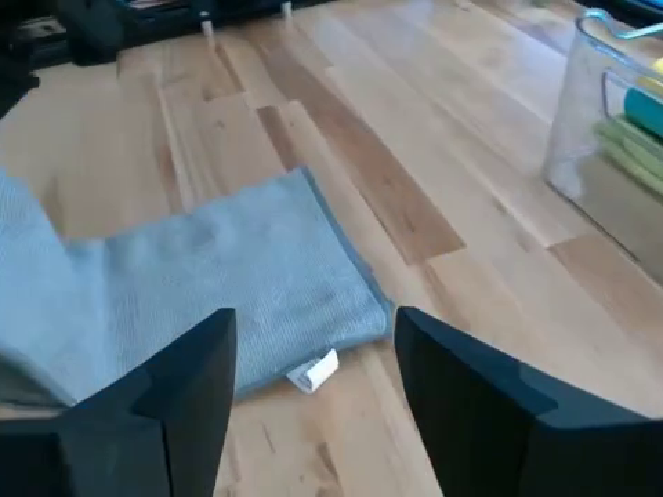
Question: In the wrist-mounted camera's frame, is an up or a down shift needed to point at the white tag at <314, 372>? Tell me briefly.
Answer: That's a move down.

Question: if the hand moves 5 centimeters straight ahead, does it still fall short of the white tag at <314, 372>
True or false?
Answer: true

